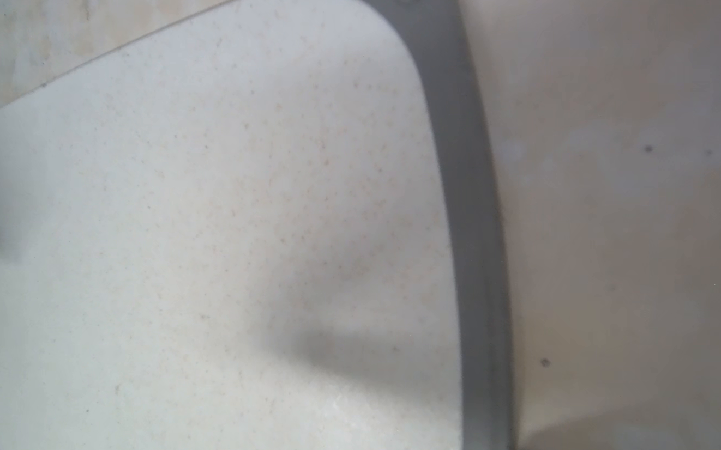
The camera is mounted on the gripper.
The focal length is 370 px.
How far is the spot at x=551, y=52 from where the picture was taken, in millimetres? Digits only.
81

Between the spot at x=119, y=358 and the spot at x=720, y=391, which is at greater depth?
spot at x=119, y=358

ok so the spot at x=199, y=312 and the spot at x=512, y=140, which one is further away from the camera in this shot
spot at x=199, y=312

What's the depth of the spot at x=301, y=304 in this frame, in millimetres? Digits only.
113

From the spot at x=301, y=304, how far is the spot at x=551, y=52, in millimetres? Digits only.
87

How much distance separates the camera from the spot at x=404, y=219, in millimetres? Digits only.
97

